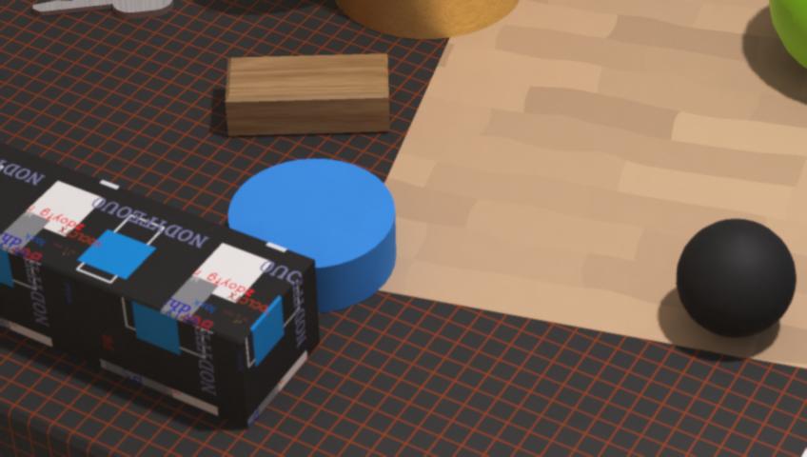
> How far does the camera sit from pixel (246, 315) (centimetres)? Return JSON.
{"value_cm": 65.0}
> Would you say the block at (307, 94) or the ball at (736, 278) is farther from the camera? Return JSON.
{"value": "block"}
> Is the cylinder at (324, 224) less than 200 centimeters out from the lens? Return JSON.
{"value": true}
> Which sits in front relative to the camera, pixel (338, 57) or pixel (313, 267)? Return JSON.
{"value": "pixel (313, 267)"}
